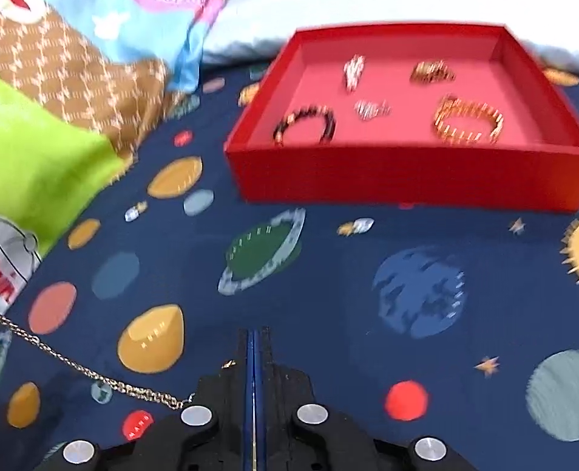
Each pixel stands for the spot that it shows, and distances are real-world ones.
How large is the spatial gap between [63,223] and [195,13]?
1.194ft

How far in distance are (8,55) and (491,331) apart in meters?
0.514

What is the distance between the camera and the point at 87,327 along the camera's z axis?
8.78 inches

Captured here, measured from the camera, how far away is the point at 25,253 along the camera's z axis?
0.283 metres

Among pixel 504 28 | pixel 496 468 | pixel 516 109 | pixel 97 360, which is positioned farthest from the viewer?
pixel 504 28

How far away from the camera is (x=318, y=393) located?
0.169 m

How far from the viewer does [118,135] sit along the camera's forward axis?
0.367m

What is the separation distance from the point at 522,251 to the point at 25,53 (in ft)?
1.686

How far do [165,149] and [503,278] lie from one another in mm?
319

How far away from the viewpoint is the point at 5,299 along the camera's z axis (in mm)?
268

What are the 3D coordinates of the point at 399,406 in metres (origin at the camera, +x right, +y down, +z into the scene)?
(0.053, 0.078, 0.157)

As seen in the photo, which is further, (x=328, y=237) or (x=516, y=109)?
(x=516, y=109)

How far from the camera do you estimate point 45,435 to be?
0.171 m

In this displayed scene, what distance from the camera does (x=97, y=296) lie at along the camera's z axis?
0.786ft

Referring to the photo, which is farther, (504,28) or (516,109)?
(504,28)

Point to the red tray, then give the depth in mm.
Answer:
[410, 180], 219 mm

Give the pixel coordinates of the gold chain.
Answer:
(82, 370)

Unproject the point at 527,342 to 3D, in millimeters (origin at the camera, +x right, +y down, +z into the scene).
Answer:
(123, 53, 159)

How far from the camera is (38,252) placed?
0.295 meters

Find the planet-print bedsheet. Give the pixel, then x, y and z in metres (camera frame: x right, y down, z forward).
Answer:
(434, 278), at (0.081, 0.023, 0.197)
